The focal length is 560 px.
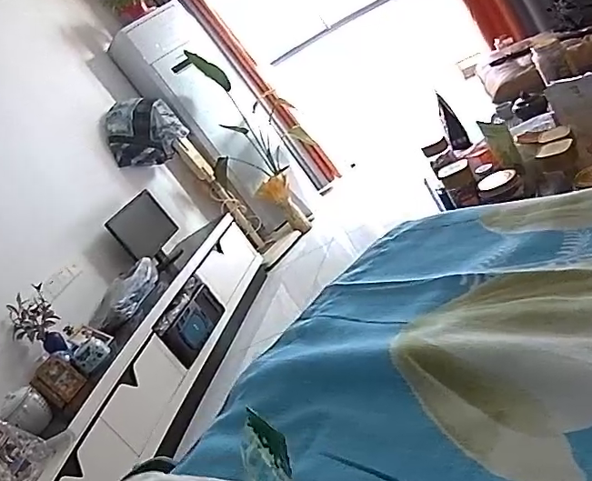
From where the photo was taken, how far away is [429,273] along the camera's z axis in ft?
1.139

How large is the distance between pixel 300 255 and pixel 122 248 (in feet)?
3.085

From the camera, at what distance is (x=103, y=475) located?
161.6cm

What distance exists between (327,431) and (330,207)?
3217 mm

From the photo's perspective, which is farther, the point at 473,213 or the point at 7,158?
the point at 7,158

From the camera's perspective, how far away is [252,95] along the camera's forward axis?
3.554m

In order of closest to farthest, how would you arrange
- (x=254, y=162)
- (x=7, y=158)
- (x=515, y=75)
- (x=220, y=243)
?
(x=515, y=75)
(x=7, y=158)
(x=220, y=243)
(x=254, y=162)

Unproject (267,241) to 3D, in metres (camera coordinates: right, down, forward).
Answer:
(-0.167, 0.004, 3.340)

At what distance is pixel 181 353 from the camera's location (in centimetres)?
218.6

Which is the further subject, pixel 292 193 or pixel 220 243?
pixel 292 193

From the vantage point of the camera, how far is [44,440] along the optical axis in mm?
1620

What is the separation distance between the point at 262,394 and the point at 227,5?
12.454ft

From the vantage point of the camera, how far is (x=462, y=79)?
11.513 ft

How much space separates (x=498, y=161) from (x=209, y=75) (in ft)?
8.117

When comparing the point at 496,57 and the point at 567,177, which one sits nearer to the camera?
the point at 567,177

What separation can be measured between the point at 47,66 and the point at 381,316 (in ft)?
10.293

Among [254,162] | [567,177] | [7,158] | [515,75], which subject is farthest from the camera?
[254,162]

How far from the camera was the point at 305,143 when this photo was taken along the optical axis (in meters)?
3.679

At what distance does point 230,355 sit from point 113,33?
248.8cm

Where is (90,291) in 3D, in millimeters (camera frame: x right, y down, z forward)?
(-927, 196, 2407)

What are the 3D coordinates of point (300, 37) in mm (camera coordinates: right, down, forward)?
(21, -1411, 3669)

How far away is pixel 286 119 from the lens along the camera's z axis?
11.984ft

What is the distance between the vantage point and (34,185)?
2422 mm
